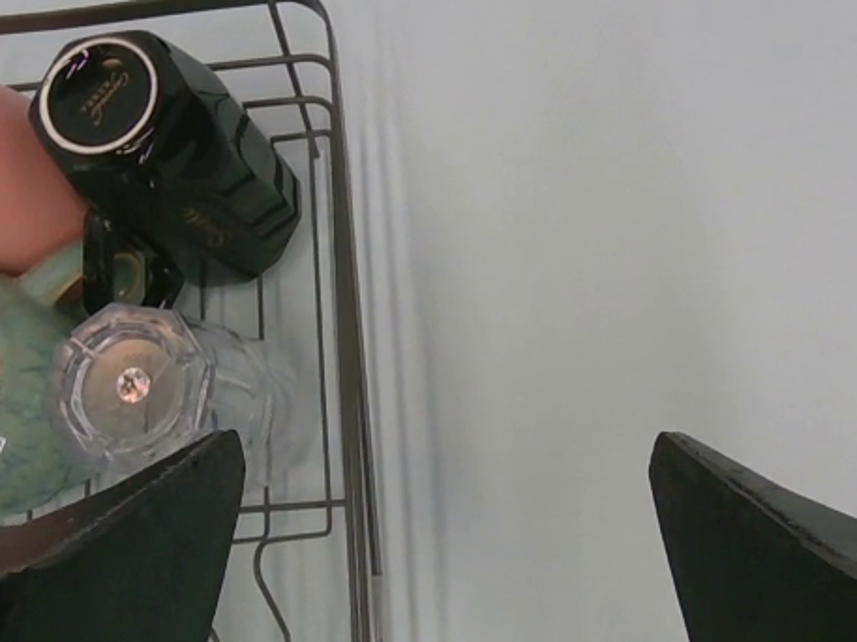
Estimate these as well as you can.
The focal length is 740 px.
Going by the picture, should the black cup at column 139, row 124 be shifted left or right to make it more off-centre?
Left.
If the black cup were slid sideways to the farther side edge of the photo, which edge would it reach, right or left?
Right.
